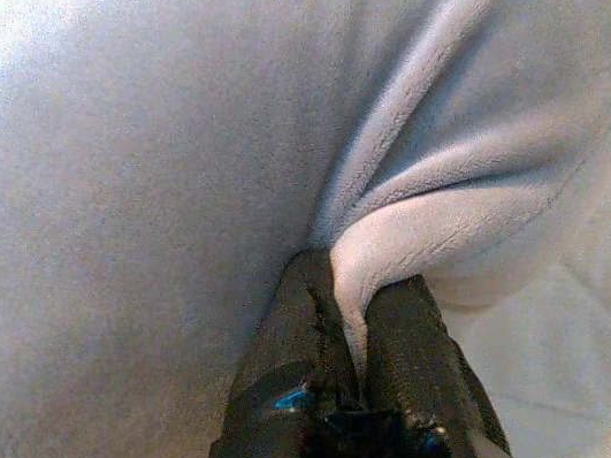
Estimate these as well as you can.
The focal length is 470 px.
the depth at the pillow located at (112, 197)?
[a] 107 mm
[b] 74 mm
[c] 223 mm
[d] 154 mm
[b] 74 mm
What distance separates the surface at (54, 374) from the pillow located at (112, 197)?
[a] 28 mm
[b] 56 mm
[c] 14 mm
[a] 28 mm
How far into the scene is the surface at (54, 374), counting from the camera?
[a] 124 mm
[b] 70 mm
[b] 70 mm
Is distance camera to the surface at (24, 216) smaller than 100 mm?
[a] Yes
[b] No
[a] Yes
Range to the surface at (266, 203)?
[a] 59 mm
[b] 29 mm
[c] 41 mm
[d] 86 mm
[d] 86 mm
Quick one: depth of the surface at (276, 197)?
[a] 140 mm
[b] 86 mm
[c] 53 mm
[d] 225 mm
[b] 86 mm
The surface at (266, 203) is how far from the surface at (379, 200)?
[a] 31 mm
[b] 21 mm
[b] 21 mm
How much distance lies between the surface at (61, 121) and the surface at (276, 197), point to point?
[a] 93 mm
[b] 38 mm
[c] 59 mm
[b] 38 mm
